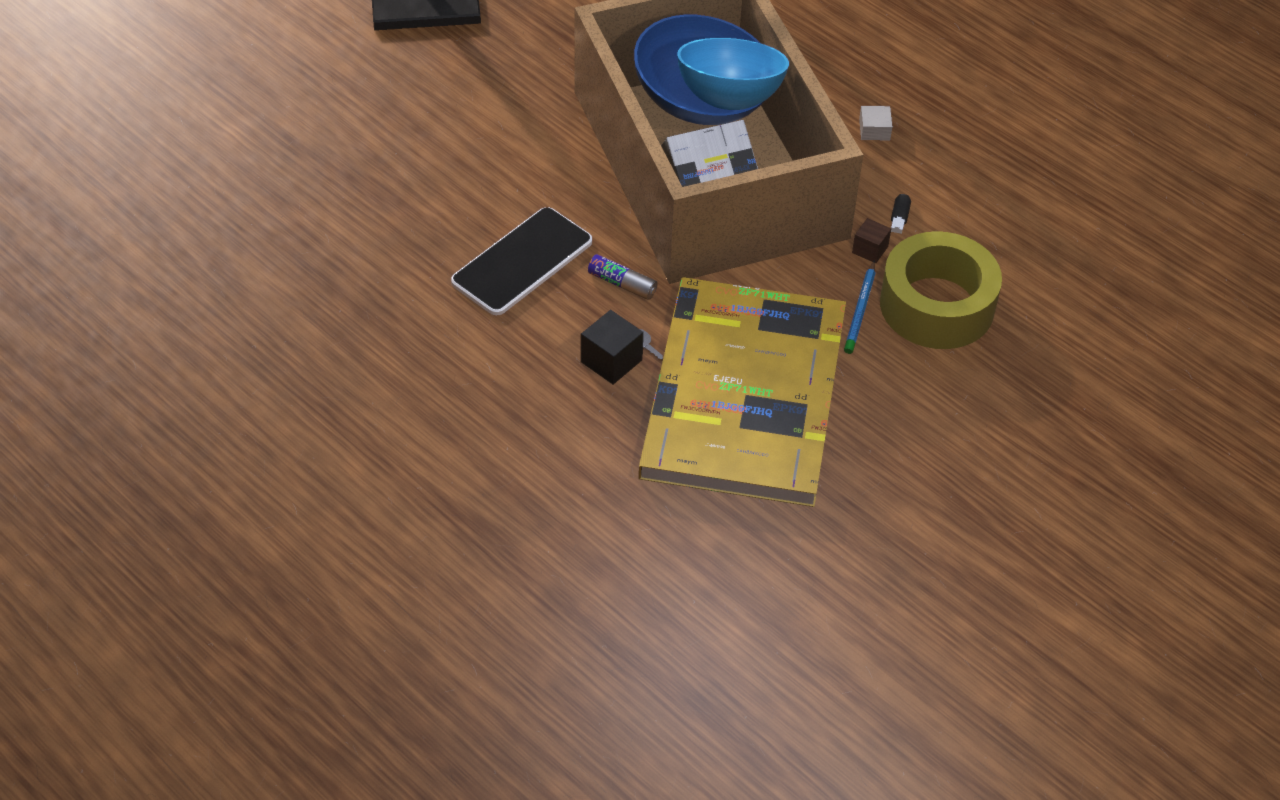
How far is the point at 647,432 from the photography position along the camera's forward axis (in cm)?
191.4

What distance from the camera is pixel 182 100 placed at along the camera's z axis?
2.214m

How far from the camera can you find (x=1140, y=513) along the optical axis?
74.55 inches

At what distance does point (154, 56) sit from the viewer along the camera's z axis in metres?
2.258

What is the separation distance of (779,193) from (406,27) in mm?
534

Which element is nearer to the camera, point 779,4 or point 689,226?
point 689,226

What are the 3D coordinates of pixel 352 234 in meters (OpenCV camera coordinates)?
(-0.295, -0.170, 2.094)

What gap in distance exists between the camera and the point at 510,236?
2086 mm

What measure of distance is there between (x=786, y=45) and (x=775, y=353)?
1.153 ft

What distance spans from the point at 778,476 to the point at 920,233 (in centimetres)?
32.8

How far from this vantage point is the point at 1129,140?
221.3cm

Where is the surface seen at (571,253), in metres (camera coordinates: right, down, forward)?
(-0.070, -0.149, 2.074)

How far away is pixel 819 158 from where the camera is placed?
2010 millimetres

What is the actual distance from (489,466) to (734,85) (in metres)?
0.462

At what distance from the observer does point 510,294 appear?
203.6 cm

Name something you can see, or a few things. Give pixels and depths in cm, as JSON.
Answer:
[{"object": "plug", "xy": [900, 212], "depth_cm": 211.8}]

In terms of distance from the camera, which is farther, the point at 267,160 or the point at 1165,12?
the point at 1165,12

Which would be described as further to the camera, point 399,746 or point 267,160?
point 267,160
